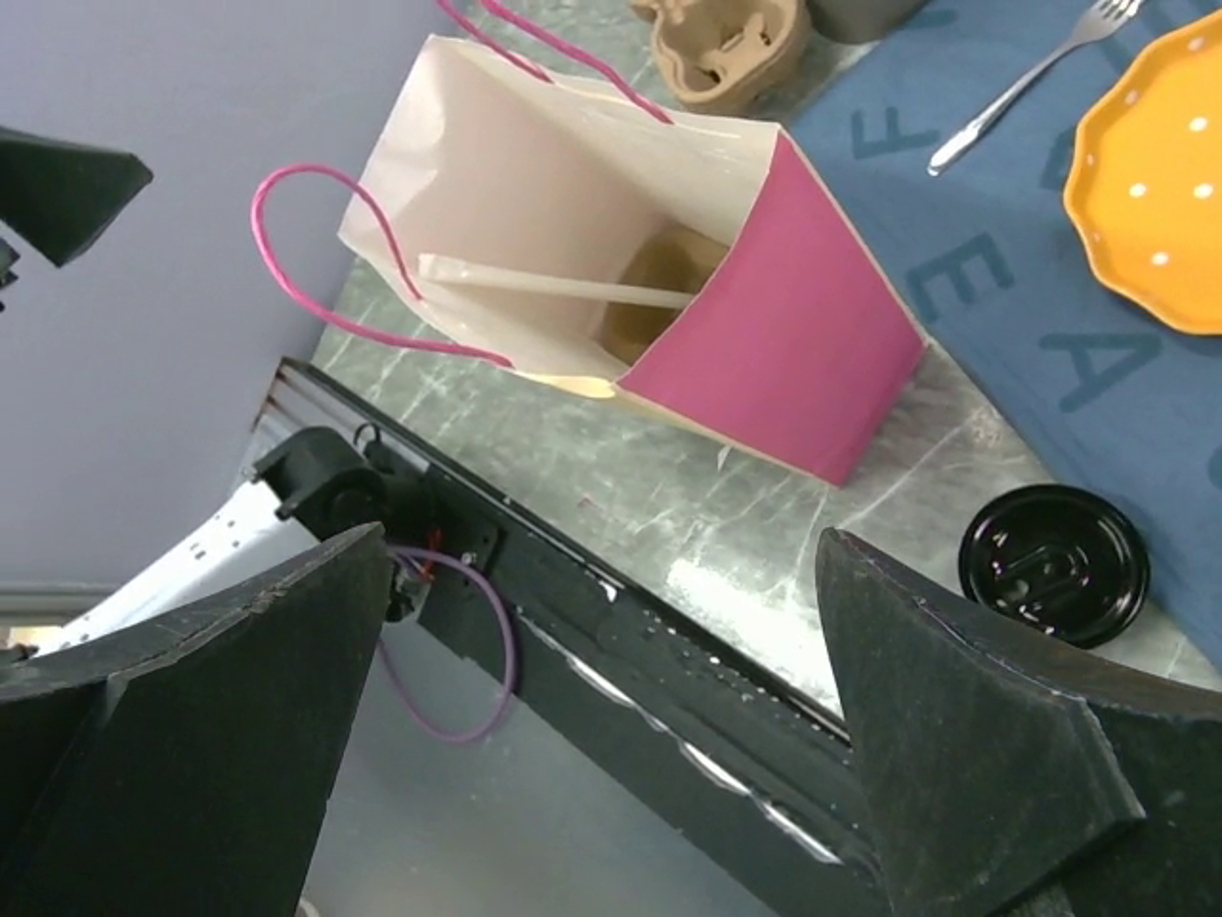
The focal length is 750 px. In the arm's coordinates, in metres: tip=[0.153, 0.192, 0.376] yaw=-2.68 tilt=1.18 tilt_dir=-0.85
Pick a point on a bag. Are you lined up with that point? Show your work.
Bag: pixel (510, 163)
Spot straight below the gripper: (949, 601)
Error right in the picture ≈ -0.174 m
Error up in the picture ≈ 0.241 m
Picture right, in the arm's axes = (cos(yaw), sin(yaw)) = (cos(-2.68), sin(-2.68)) = (-0.895, -0.445)
Picture up, in the arm's axes = (-sin(yaw), cos(yaw)) = (0.445, -0.895)
Move = error right × picture right + error up × picture up = -0.174 × (-0.895, -0.445) + 0.241 × (0.445, -0.895) = (0.263, -0.138) m
Goal = tip + move = (0.153, 0.192) + (0.263, -0.138) = (0.416, 0.054) m
Distance to move = √(0.263² + (-0.138)²) = 0.297 m
Lined up (within 0.02 m)? 0.297 ≥ 0.02, so no
